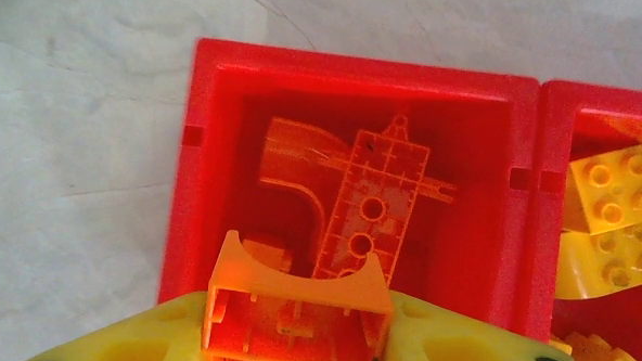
The left/right gap between the gripper fingers and the orange lego seen at [269, 316] measures 4 millimetres left.
